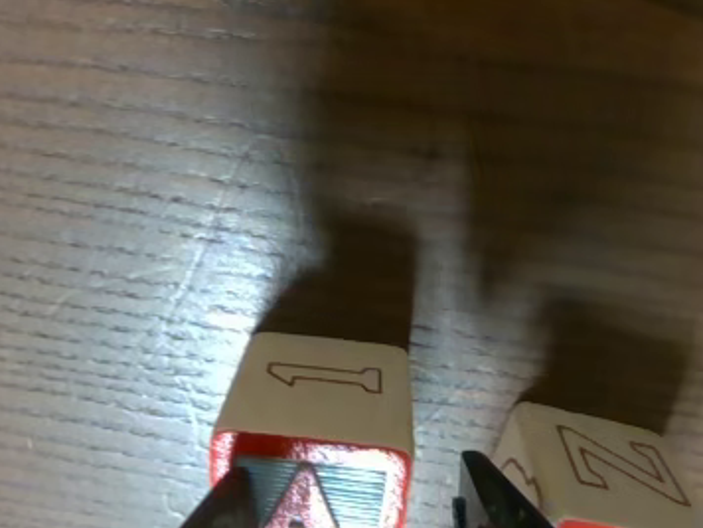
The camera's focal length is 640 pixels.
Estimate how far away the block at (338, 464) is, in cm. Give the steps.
Real span ≈ 2.9 cm
Edge pixels: (210, 450), (410, 473)
Apparent span = √((410 − 210)² + (473 − 450)²) = 201 px
Distance from the camera = focal length × real span / apparent span = 640 × 2.9 / 201 = 9.2 cm
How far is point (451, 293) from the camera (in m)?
0.113
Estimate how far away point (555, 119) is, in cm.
10.0
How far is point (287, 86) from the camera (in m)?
0.101
